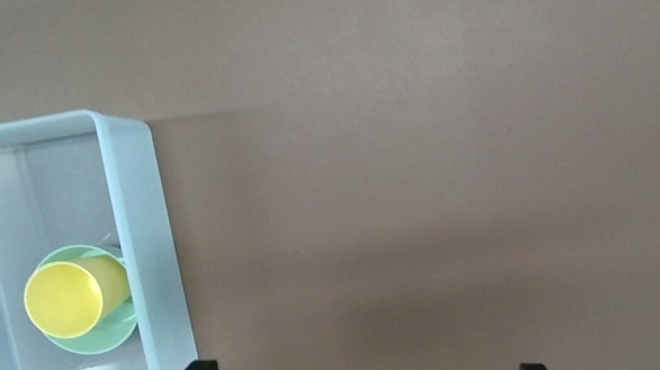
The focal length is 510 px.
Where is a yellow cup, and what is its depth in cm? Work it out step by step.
Location: (68, 294)
Edges: (68, 262), (86, 332)
Size in the image = sqrt((86 - 68)^2 + (332 - 262)^2) = 72 px
True size: about 7.2 cm
Distance = focal length * true size / size in the image = 510 * 7.2 / 72 = 51.0 cm
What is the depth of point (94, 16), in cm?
55.0
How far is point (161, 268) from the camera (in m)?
0.547
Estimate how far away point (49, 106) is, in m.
0.567
